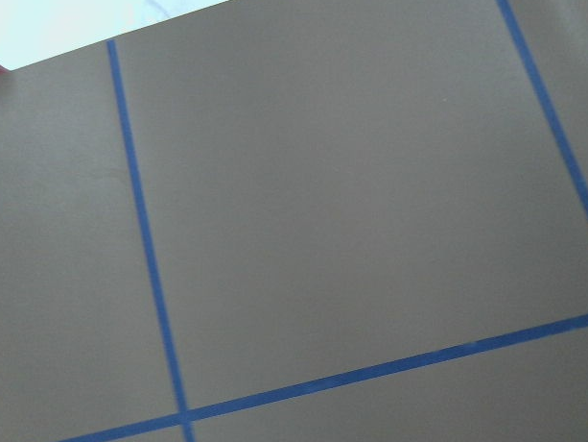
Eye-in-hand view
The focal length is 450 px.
**Question:** What is the depth value of the surface at (371,341)? Reply in plain English.
**Answer:** The z-distance from the camera to the surface at (371,341) is 39.3cm.

**Question:** Which has the larger distance to the camera, the surface at (469,353) or the surface at (188,218)? Reply in plain English.
**Answer:** When the surface at (469,353) and the surface at (188,218) are compared by camera distance, the farther is the surface at (188,218).

**Question:** Between the surface at (238,64) and the surface at (371,341), how far is it? Reply in plain English.
**Answer:** The direct distance between the surface at (371,341) and the surface at (238,64) works out to 30.1cm.

**Question:** How much distance lies between the surface at (469,353) and the surface at (157,39), point to point? Reply in plain English.
**Answer:** The 3D distance between the surface at (469,353) and the surface at (157,39) comes to 43.5cm.

**Question:** Is the surface at (499,199) or is the surface at (157,39) the farther one from the camera? Reply in plain English.
**Answer:** Of the two, the surface at (499,199) and the surface at (157,39), the farther is the surface at (157,39).

**Question:** What's the depth to the surface at (238,64)? Reply in plain English.
**Answer:** Relative to the camera, the surface at (238,64) sits at a depth of 45.7cm.

**Question:** For this image, determine the depth of the surface at (323,317). Reply in plain English.
**Answer:** Along the camera's viewing axis, the surface at (323,317) is 40.2cm out.

